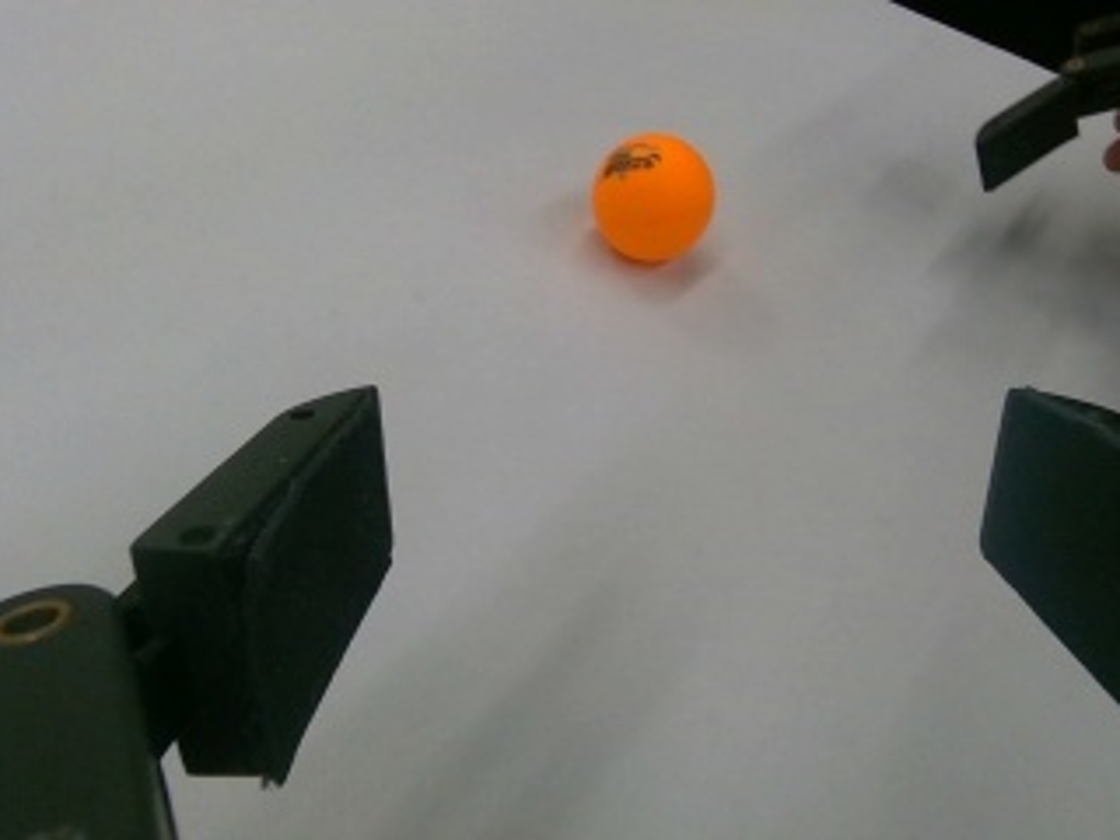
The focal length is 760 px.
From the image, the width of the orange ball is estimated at 3.7 centimeters.
